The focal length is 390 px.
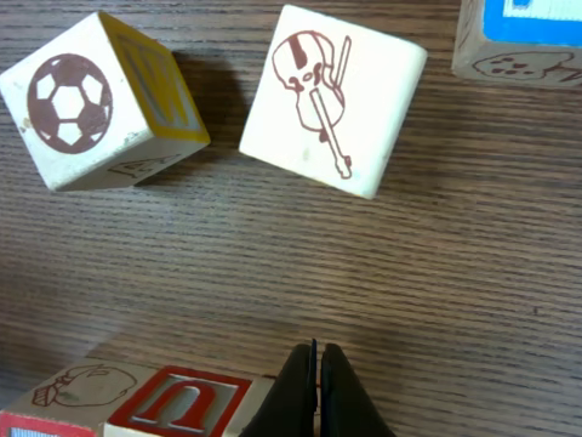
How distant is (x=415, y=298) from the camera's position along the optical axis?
0.346ft

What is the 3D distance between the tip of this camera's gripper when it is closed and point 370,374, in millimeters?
26

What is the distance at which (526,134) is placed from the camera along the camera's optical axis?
0.093 m

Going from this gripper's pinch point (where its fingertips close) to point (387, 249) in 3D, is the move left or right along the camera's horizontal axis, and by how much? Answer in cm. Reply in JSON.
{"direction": "right", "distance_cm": 2.0}

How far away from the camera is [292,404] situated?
0.064 metres

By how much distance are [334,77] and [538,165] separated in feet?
0.193

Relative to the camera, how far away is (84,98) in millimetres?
87

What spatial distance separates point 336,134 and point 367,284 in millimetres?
49

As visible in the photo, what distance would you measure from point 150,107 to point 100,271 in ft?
0.209

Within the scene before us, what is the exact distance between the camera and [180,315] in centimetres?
12.3

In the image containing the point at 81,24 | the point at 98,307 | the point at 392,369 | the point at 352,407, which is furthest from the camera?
the point at 98,307

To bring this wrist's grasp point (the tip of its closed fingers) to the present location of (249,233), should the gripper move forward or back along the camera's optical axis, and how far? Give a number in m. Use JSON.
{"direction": "forward", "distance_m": 0.020}

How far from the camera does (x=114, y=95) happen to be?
0.086m

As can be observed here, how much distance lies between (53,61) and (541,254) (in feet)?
0.405

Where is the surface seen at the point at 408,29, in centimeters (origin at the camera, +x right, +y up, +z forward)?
(3.0, 4.8, 9.7)

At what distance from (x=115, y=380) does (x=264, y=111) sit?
3.69 inches

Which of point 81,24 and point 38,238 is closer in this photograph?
point 81,24

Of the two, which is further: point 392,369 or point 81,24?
point 392,369

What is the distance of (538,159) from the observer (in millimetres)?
93

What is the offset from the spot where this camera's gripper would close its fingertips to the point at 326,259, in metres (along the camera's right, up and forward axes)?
(0.004, 0.023, 0.015)

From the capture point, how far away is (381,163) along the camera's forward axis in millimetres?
75

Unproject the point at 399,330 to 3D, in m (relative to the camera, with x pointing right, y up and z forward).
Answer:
(0.030, -0.031, 0.108)

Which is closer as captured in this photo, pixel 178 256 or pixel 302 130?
pixel 302 130

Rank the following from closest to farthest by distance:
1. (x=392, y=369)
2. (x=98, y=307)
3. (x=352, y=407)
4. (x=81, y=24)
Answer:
(x=352, y=407), (x=81, y=24), (x=392, y=369), (x=98, y=307)

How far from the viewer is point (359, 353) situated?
0.365ft

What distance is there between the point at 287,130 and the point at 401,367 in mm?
74

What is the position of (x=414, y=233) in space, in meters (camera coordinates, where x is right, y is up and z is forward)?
(0.033, -0.004, 0.103)
